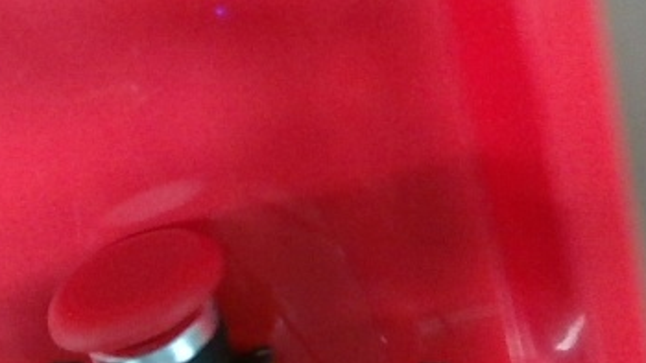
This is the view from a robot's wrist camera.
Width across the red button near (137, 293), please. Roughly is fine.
4 centimeters

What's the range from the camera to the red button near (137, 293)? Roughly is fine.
15 centimeters

